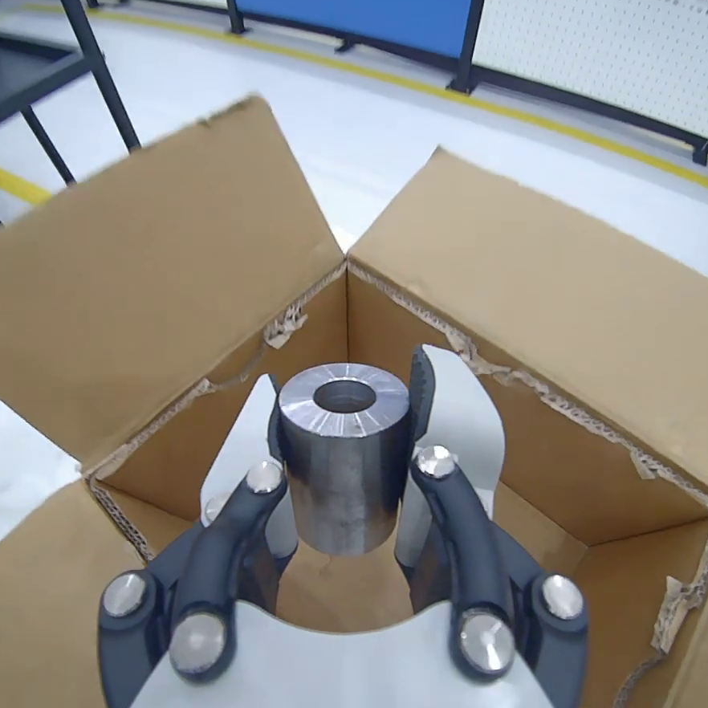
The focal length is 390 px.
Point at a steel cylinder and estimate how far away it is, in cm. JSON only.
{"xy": [345, 441], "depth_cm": 9.6}
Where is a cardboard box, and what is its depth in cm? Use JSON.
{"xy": [645, 395], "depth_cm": 23.6}
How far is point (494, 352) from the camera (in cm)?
26.4
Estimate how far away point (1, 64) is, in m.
0.538
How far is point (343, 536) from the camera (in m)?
0.113
